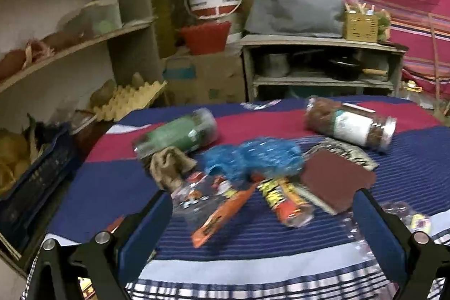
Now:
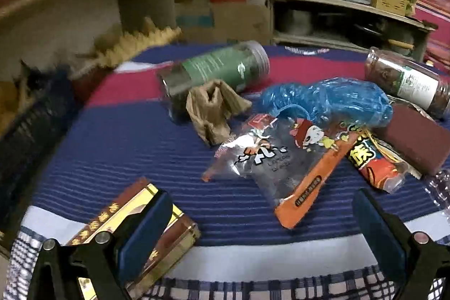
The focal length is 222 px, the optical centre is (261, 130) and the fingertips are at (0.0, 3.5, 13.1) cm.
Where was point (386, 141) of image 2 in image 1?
[304, 184]
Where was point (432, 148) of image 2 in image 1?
[339, 190]
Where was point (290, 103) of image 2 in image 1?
[218, 162]
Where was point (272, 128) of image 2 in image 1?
[203, 182]
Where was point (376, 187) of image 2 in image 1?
[283, 223]
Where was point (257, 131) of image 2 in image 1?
[192, 185]
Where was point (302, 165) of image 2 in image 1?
[211, 209]
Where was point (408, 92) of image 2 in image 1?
[342, 133]
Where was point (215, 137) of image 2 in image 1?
[170, 187]
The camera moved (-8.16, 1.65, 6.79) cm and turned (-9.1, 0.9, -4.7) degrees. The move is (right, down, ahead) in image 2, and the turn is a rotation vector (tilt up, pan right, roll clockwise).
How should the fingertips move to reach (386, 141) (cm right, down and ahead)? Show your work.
In image 1: (304, 184)
Lens distortion: too large to triangulate
Depth by eye ~ 18.5 cm
Right of the camera ~ 11.8 cm
Down from the camera ~ 1.0 cm
From the fingertips = (right, down, depth) - fingertips = (11.8, 1.0, 18.5) - (0.0, 3.5, 13.1) = (11.8, -2.5, 5.4) cm
Would the fingertips close on that exact spot? no
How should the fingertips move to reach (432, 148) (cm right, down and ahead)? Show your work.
In image 1: (339, 190)
Lens distortion: too large to triangulate
Depth by eye ~ 16.1 cm
Right of the camera ~ 16.1 cm
Down from the camera ~ 1.7 cm
From the fingertips = (right, down, depth) - fingertips = (16.1, 1.7, 16.1) - (0.0, 3.5, 13.1) = (16.1, -1.8, 3.0) cm
Would the fingertips close on that exact spot? no
